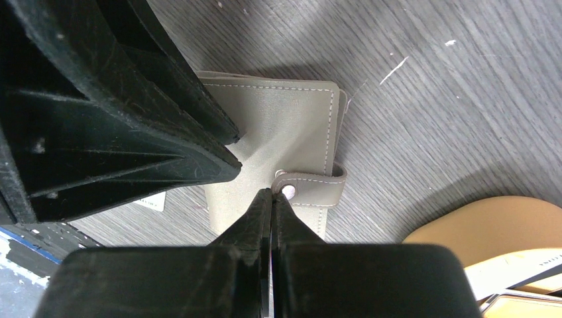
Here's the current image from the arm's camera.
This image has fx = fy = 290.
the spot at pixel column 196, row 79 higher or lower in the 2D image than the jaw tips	higher
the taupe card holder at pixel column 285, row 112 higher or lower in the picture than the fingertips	higher
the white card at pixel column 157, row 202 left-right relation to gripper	left
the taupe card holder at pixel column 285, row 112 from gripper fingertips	4.5 centimeters
